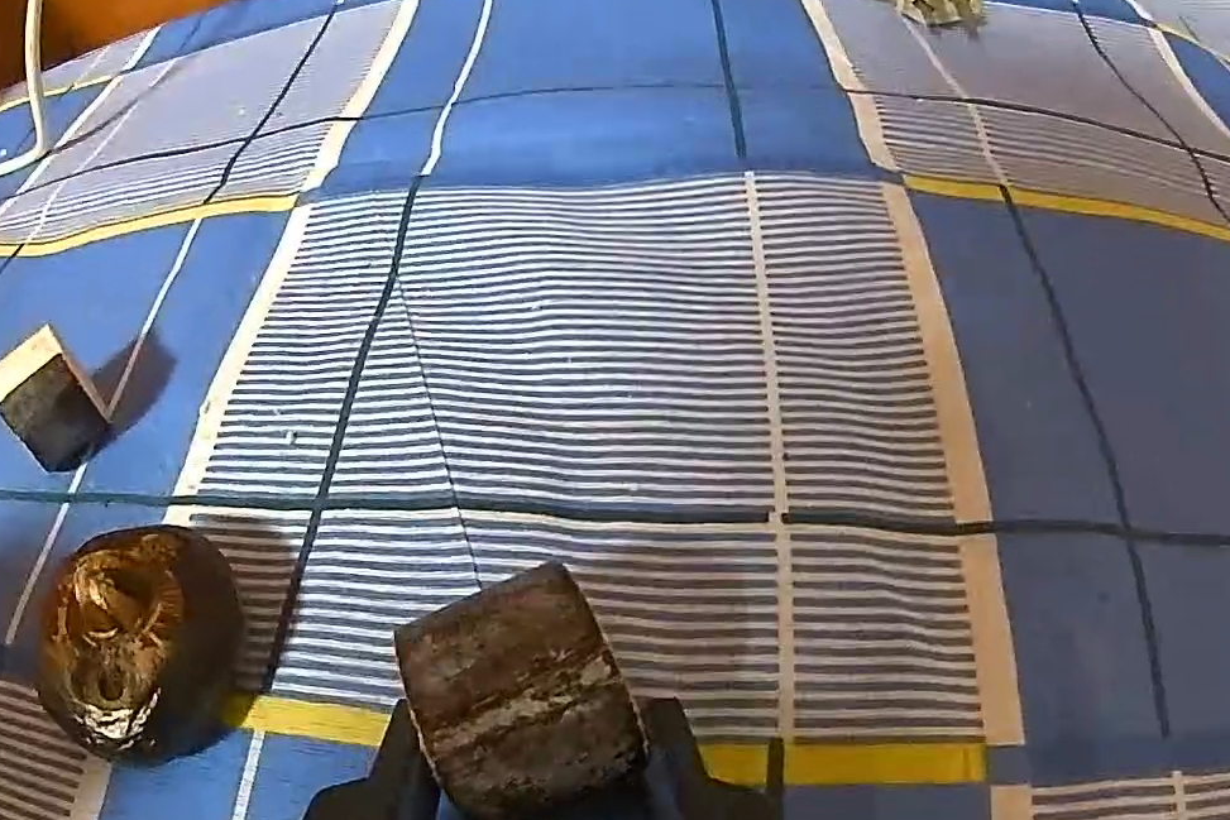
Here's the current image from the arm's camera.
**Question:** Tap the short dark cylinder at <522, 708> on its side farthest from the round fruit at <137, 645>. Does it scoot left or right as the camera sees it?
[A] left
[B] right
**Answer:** A

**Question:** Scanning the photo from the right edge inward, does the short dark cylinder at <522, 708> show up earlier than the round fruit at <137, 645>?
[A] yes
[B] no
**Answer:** A

